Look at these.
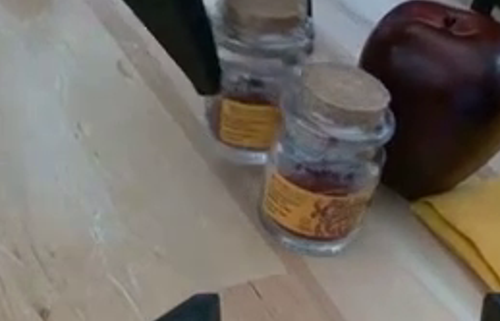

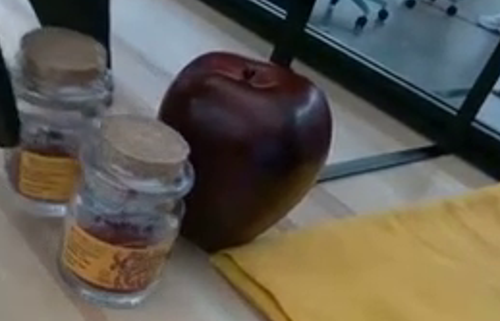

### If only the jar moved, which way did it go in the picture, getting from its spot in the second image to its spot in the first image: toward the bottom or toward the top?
Toward the top

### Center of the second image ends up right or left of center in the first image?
Right

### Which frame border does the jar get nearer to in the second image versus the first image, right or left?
Left

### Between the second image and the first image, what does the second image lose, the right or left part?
Left

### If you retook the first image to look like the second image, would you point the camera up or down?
Up

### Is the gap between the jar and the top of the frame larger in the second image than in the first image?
Yes

